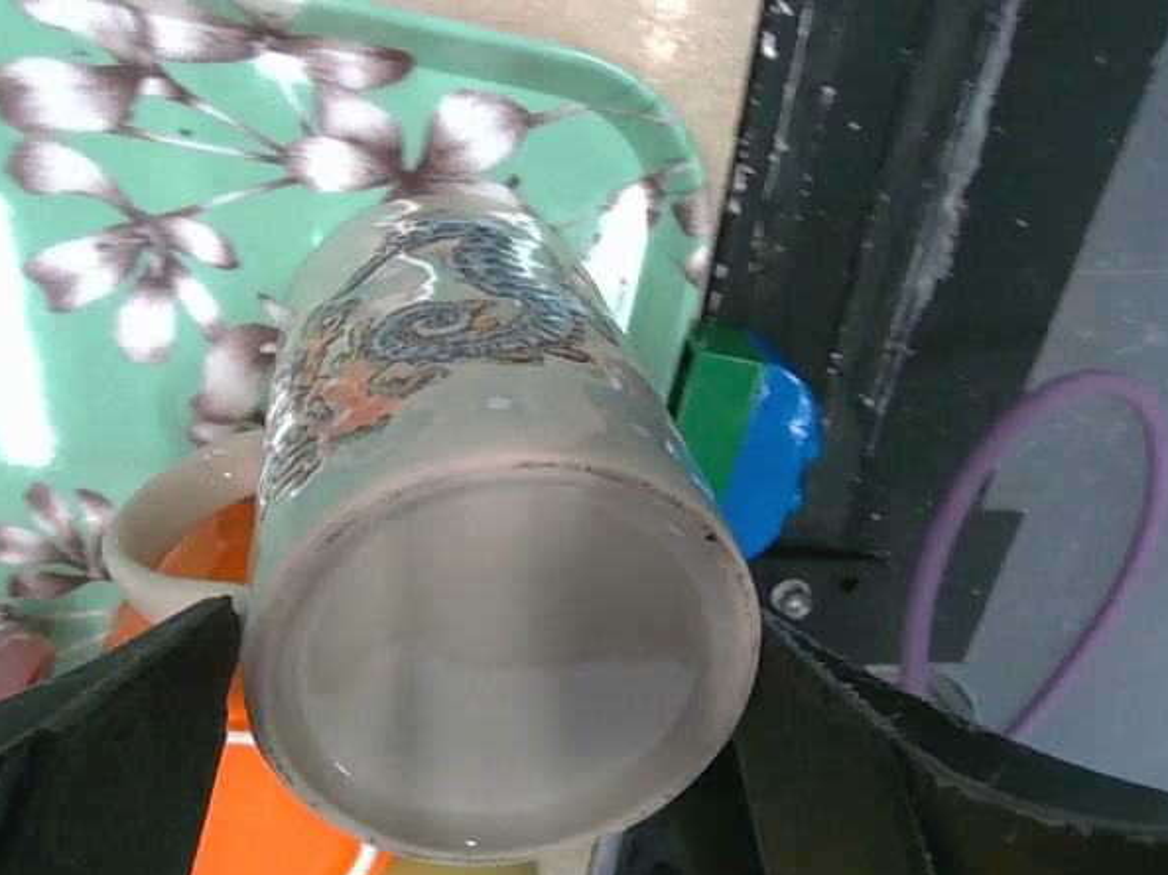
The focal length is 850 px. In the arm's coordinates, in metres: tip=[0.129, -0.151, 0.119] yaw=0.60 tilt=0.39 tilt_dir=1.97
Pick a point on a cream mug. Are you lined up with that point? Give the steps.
Cream mug: pixel (503, 631)
Where the gripper would land: (479, 619)
Error right in the image: about 0.002 m
Error up in the image: about 0.019 m
Image right, in the arm's axes = (cos(yaw), sin(yaw)) = (cos(0.60), sin(0.60)) = (0.825, 0.565)
Image up, in the arm's axes = (-sin(yaw), cos(yaw)) = (-0.565, 0.825)
Move = error right * image right + error up * image up = 0.002 * (0.825, 0.565) + 0.019 * (-0.565, 0.825) = (-0.009, 0.017) m
Goal = tip + move = (0.129, -0.151) + (-0.009, 0.017) = (0.120, -0.134) m
Length of the move = sqrt((-0.009)^2 + 0.017^2) = 0.019 m
Lined up (within 0.02 m)? 0.019 < 0.02, so yes
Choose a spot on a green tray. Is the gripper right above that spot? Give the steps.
Green tray: pixel (22, 188)
Where the gripper would land: (479, 619)
Error right in the image: about -0.107 m
Error up in the image: about 0.058 m
Image right, in the arm's axes = (cos(yaw), sin(yaw)) = (cos(0.60), sin(0.60)) = (0.825, 0.565)
Image up, in the arm's axes = (-sin(yaw), cos(yaw)) = (-0.565, 0.825)
Move = error right * image right + error up * image up = -0.107 * (0.825, 0.565) + 0.058 * (-0.565, 0.825) = (-0.121, -0.013) m
Goal = tip + move = (0.129, -0.151) + (-0.121, -0.013) = (0.008, -0.164) m
Length of the move = sqrt((-0.121)^2 + (-0.013)^2) = 0.122 m
Lined up (within 0.02 m)? 0.122 >= 0.02, so no
